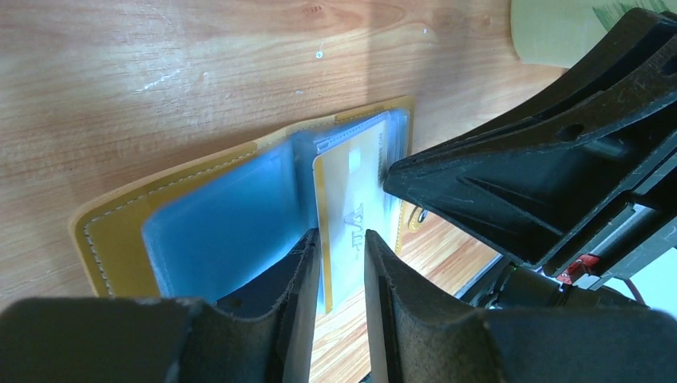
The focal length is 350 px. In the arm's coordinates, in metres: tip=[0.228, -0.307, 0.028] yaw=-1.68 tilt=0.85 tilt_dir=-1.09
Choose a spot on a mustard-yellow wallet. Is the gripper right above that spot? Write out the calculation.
Mustard-yellow wallet: at (184, 233)
Spot straight below the gripper: (328, 227)
Gap right in the picture ≈ -0.058 m
Gap up in the picture ≈ 0.019 m
Picture right, in the arm's axes = (cos(yaw), sin(yaw)) = (cos(-1.68), sin(-1.68)) = (-0.109, -0.994)
Picture up, in the arm's axes = (-sin(yaw), cos(yaw)) = (0.994, -0.109)
Move = gap right × picture right + gap up × picture up = -0.058 × (-0.109, -0.994) + 0.019 × (0.994, -0.109) = (0.025, 0.056) m
Target = tip + move = (0.228, -0.307) + (0.025, 0.056) = (0.253, -0.251) m
Distance to move = √(0.025² + 0.056²) = 0.061 m
Lined up (within 0.02 m)? 0.061 ≥ 0.02, so no
